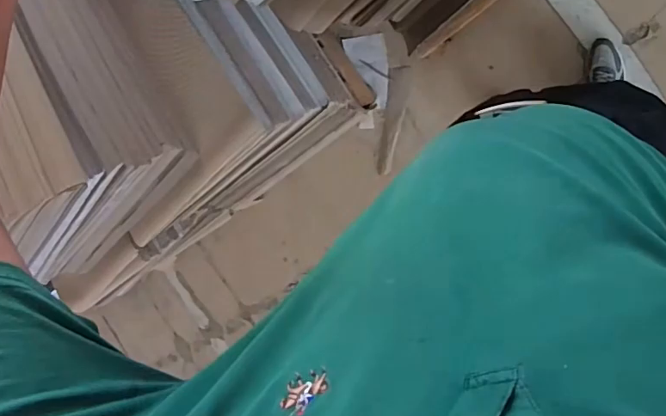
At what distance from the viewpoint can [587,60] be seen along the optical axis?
3.652 ft

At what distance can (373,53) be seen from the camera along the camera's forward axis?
135.7 centimetres

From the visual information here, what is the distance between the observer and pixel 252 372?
0.853ft

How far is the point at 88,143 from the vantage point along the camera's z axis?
2.965 feet
